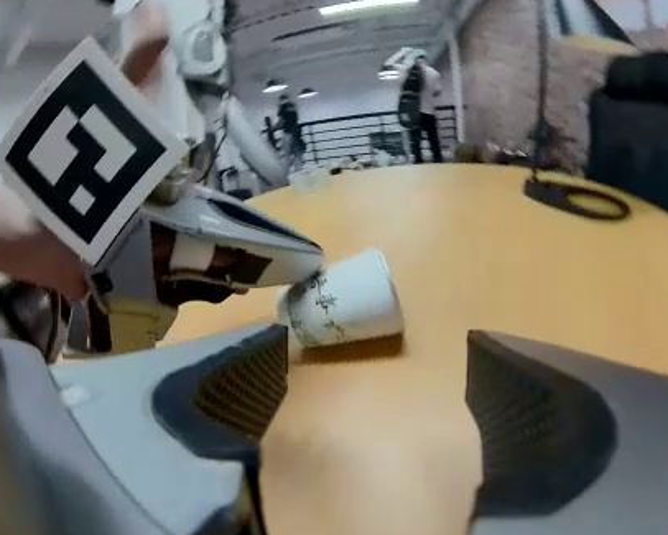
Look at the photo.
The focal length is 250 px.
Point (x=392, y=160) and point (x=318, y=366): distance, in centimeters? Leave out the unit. 443.6
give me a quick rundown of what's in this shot A wrist-view shot of open gripper jaws facing a white cup with a plant-like print lying on a yellowish table, with another gripper-like device bearing a black-and-white square marker at left and people by a railing in the background.
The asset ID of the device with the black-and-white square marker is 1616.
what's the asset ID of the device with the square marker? Its asset ID is 1616.
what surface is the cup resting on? The cup is on the yellowish tabletop.
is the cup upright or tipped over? It's tipped over, lying on its side.
